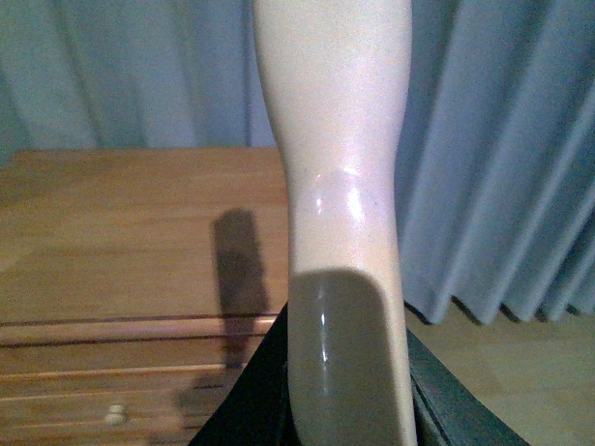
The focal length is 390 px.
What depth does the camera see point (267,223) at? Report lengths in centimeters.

51.0

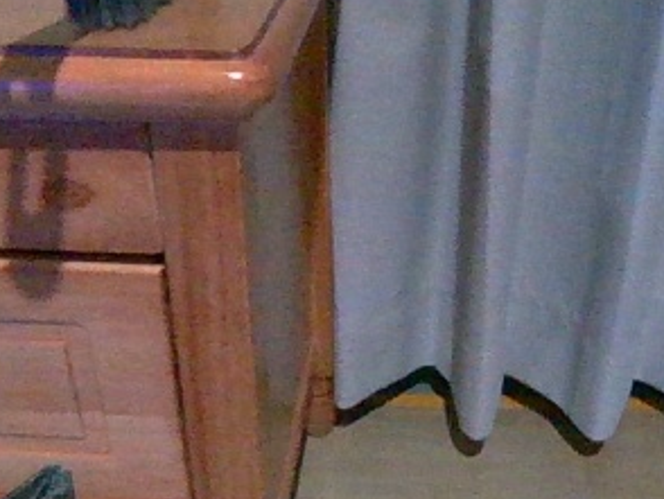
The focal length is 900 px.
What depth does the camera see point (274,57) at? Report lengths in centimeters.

37.8

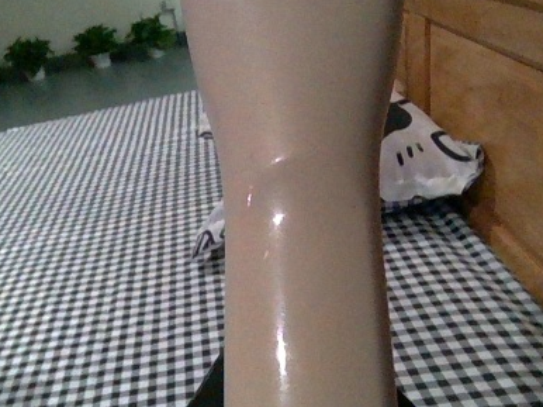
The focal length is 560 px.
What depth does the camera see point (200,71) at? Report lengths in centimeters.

9.5

